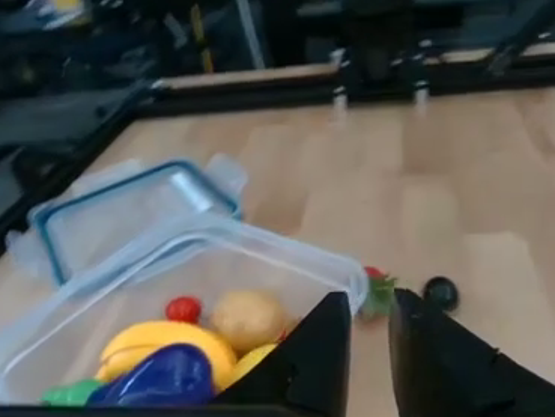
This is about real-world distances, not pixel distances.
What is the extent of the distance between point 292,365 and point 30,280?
0.431 metres

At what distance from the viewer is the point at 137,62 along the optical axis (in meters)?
2.888

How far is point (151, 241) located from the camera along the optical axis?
36.7cm

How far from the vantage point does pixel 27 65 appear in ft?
11.296

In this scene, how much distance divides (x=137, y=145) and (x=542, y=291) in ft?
1.688

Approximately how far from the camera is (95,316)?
0.382 m

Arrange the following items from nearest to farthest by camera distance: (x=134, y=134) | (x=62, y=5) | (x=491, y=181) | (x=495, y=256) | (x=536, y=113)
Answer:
(x=495, y=256) → (x=491, y=181) → (x=536, y=113) → (x=134, y=134) → (x=62, y=5)

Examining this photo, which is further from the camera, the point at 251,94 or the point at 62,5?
the point at 62,5

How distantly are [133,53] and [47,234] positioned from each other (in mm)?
2600

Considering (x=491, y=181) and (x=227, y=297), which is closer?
(x=227, y=297)

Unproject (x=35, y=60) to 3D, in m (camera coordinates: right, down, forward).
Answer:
(-1.580, -0.965, 3.405)

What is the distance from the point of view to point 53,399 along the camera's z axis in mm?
293

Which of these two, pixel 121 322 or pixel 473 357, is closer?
pixel 473 357

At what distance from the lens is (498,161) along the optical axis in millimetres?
473

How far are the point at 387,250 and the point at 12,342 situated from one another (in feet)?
0.869

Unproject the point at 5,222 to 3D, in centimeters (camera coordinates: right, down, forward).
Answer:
(-26.8, 1.4, 50.8)

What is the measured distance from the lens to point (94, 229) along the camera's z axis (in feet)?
1.604

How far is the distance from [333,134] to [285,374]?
53.5 cm

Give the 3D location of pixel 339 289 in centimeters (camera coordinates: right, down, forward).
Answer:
(3.7, 4.8, 28.4)

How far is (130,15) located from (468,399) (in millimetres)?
1142

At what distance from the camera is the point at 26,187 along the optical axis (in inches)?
23.85

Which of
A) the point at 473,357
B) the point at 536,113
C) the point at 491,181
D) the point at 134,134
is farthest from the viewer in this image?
the point at 134,134

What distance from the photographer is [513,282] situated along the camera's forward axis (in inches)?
13.11
